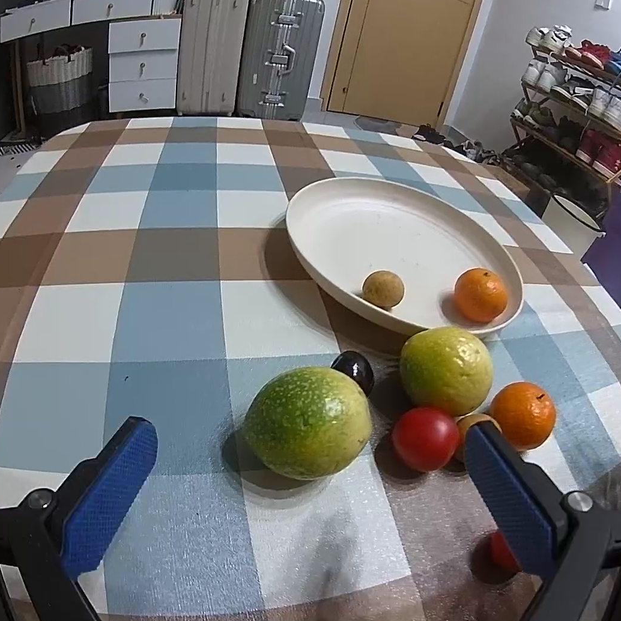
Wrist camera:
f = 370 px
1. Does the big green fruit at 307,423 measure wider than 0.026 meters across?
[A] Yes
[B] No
A
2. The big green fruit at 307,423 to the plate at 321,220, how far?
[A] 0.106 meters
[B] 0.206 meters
B
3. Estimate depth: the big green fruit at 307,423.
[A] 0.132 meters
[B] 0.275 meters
A
